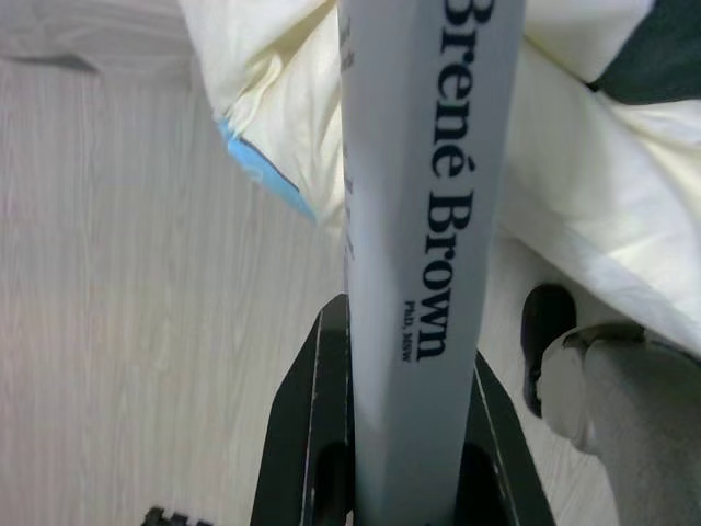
Depth of the point at (x=491, y=439) from the viewer (inches)? Just the number.
=> 2.6
What's the front-to-back distance from the point at (x=429, y=437) to the point at (x=88, y=254), relative to the camera (inches)? Just the number.
=> 29.2
Please give distance of the point at (x=39, y=90) from the point at (x=125, y=157). (Unit: inches) Just the number.
=> 8.2
